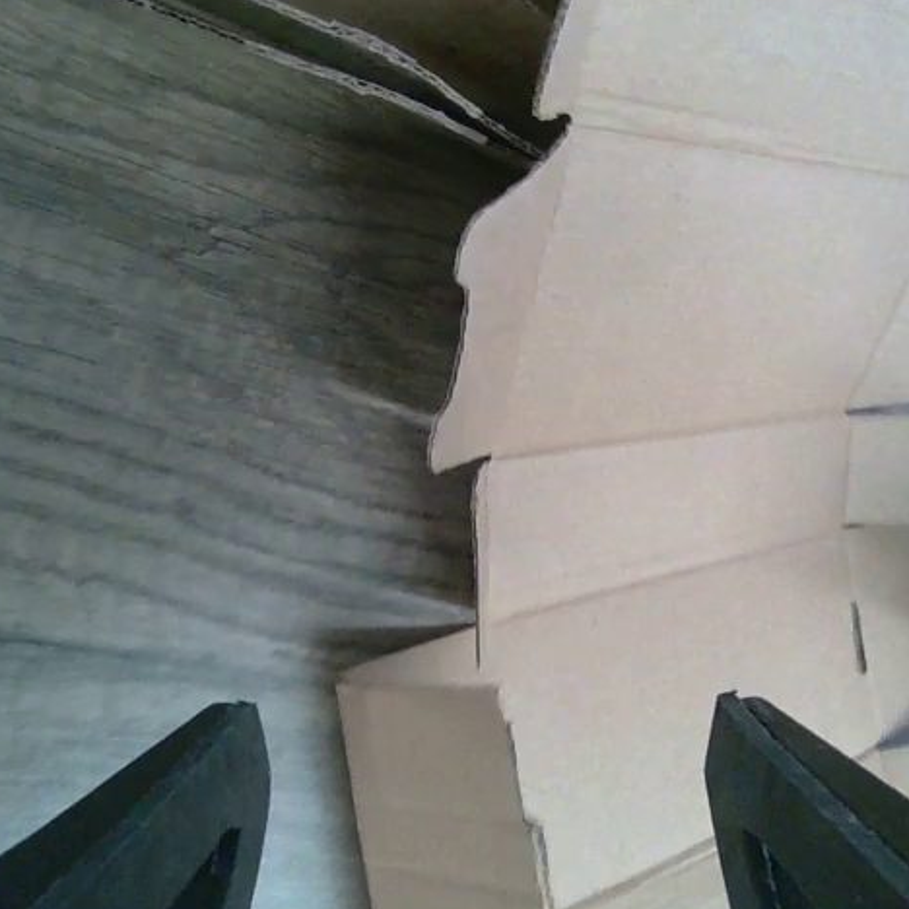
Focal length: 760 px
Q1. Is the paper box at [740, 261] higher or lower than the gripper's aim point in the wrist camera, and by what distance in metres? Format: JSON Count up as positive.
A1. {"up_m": 0.032}

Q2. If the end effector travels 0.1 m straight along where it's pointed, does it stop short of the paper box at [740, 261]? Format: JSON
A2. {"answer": true}

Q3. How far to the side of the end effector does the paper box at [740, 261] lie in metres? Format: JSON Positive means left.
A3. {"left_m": -0.077}

